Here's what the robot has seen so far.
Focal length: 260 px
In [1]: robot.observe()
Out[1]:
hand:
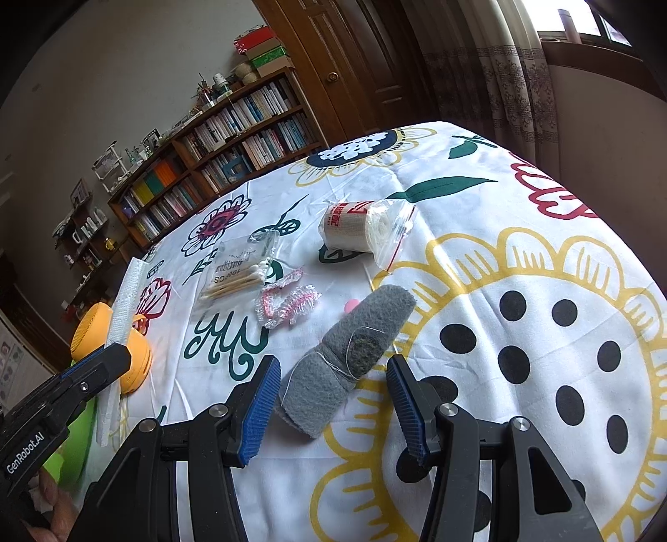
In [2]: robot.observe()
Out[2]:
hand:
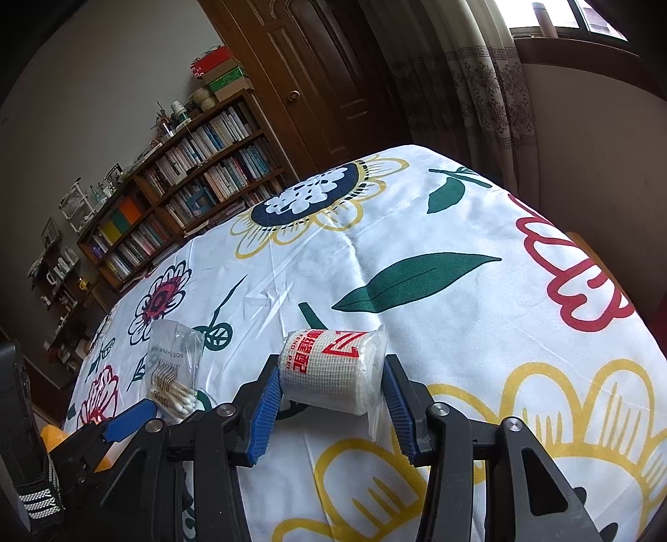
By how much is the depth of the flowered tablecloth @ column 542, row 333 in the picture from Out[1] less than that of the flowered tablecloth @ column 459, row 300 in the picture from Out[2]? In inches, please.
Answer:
1.4 inches
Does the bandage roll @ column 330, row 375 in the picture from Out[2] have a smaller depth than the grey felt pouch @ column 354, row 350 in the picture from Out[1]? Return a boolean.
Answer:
True
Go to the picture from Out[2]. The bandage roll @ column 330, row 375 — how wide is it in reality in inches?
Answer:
1.7 inches
